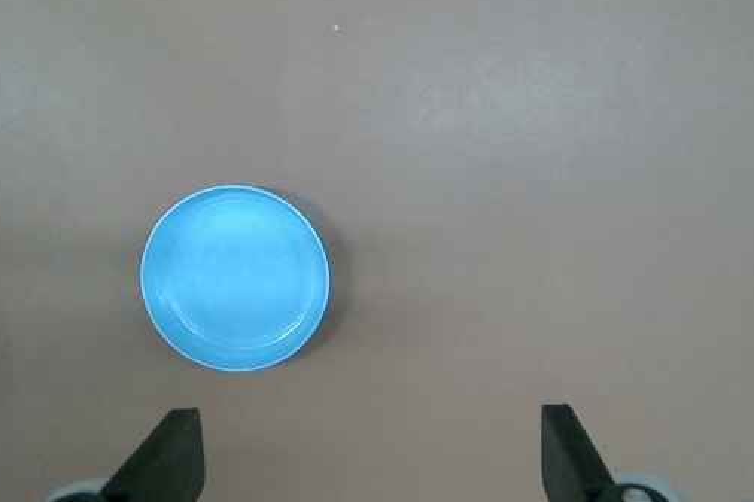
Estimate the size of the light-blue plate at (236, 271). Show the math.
True span ~ 19.7 cm
Edge pixels: (140, 277), (328, 277)
Apparent span = 328 - 140 = 188 px
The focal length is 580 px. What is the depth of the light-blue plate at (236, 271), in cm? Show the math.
Depth = focal length * true span / apparent span = 580 * 19.7 / 188 = 60.8 cm
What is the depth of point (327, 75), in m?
0.60
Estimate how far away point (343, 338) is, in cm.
62.5
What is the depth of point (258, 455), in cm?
63.5
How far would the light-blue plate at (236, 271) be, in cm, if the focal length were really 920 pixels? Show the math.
Depth = focal length * true span / apparent span = 920 * 19.7 / 188 = 96.4 cm
